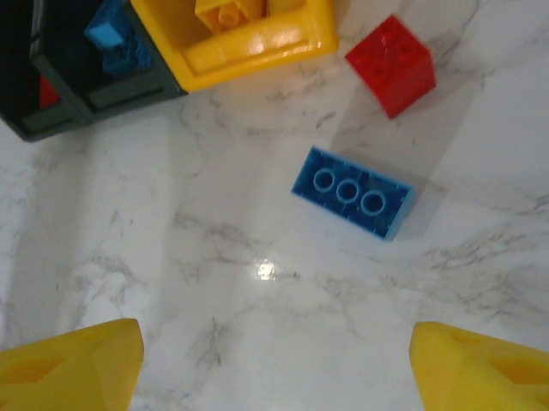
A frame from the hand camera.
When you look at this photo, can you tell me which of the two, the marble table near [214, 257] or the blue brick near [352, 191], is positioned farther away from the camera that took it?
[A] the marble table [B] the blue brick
[A]
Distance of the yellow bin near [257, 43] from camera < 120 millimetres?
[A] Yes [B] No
[B]
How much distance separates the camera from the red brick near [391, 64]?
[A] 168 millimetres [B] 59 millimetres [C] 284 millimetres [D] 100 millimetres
[A]
